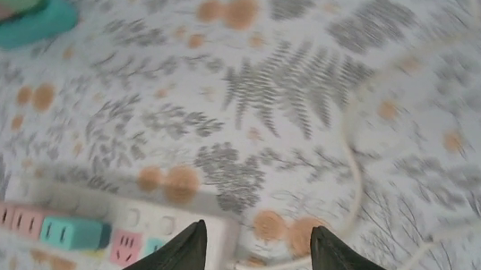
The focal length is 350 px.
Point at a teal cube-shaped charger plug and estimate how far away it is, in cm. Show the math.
Position in the image: (68, 233)
Edge pixels: (72, 249), (74, 217)
Span in the image = sqrt((74 - 72)^2 + (249 - 217)^2) = 32 px
Physical span: about 2.9 cm
Depth = focal length * physical span / span in the image = 350 * 2.9 / 32 = 31.7 cm
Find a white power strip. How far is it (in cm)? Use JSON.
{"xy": [158, 222], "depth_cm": 33.1}
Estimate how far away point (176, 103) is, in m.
0.387
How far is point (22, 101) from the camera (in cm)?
48.5
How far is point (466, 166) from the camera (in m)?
0.273
